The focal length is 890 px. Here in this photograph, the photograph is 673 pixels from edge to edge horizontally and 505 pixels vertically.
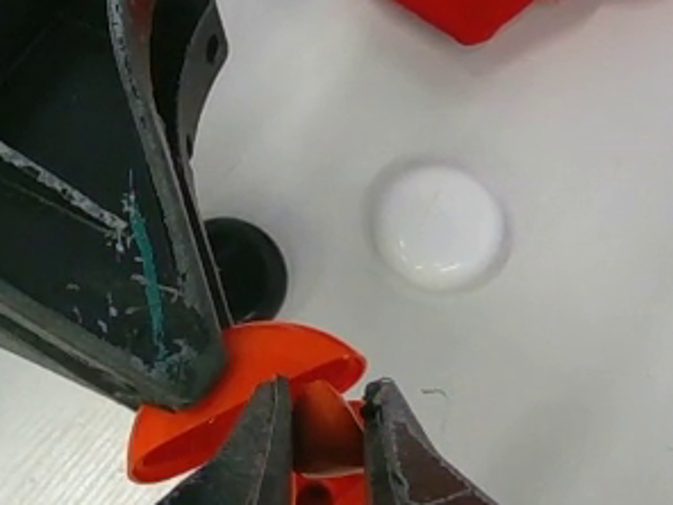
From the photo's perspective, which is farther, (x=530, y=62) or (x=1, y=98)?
(x=530, y=62)

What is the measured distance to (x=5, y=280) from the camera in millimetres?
157

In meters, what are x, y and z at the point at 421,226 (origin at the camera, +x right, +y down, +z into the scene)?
(0.033, -0.010, 0.343)

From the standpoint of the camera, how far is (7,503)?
1.064 ft

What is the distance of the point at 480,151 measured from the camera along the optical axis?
0.365 meters

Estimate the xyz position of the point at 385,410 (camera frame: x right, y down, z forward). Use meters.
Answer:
(0.007, 0.023, 0.126)

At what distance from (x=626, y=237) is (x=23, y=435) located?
0.806 ft

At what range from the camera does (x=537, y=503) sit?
0.319 m

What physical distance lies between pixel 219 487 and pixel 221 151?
11.13 inches

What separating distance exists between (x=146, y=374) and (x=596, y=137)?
0.868 feet

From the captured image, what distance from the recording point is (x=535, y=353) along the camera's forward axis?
1.107ft

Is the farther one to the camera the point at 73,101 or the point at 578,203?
the point at 578,203

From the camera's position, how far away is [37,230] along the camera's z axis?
0.165 metres

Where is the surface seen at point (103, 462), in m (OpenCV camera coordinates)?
(-0.087, 0.079, 0.329)

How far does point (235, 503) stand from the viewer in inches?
3.57

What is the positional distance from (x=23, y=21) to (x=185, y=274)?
65mm

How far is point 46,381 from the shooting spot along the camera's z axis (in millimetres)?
338

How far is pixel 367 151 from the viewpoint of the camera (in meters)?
0.366

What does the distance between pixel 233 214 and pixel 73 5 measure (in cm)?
17.8

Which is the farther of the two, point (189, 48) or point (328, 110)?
point (328, 110)

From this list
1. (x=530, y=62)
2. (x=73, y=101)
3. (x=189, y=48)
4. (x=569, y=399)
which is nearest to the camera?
(x=73, y=101)

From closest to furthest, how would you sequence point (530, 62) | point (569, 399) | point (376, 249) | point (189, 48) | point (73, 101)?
1. point (73, 101)
2. point (189, 48)
3. point (569, 399)
4. point (376, 249)
5. point (530, 62)

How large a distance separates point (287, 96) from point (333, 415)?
0.821 ft
